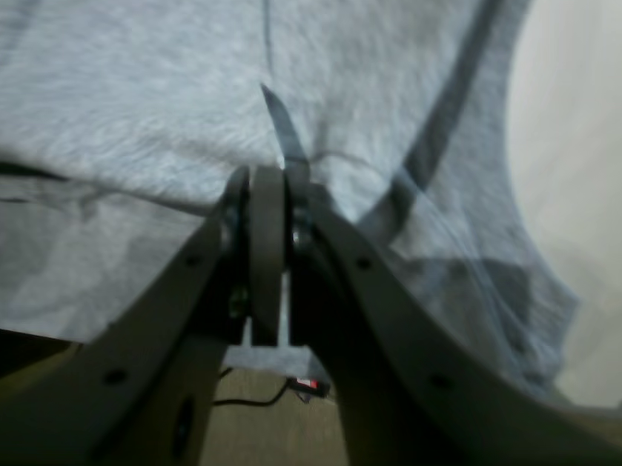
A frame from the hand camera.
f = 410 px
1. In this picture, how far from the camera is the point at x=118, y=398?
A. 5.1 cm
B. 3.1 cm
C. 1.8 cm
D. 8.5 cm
A
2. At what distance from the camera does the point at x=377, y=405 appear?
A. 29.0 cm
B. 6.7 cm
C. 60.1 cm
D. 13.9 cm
B
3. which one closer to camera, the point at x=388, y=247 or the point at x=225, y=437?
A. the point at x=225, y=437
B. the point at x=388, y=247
B
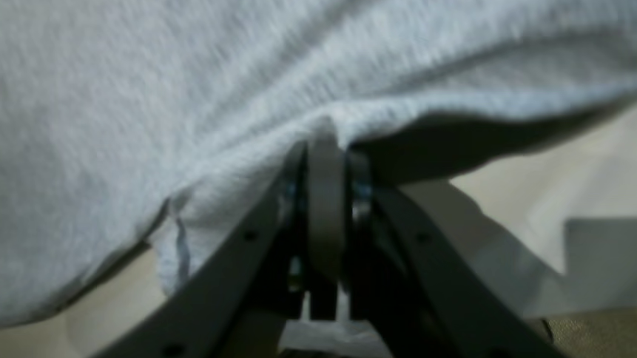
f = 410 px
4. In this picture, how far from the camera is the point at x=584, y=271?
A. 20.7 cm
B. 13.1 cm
B
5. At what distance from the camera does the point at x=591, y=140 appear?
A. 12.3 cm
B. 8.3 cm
A
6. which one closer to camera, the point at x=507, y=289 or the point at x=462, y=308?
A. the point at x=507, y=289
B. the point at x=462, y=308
B
